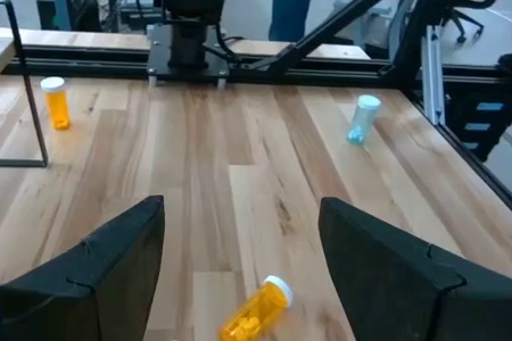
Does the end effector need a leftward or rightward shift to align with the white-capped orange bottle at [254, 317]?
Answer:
Right
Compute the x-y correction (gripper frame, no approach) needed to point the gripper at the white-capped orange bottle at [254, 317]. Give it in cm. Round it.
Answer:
2 centimeters right and 16 centimeters down
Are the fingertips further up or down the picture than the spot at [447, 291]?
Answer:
Up
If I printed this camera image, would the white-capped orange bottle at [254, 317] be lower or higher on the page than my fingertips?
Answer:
Lower
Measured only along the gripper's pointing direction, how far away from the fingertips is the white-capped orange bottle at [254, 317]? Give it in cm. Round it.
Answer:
13 centimeters
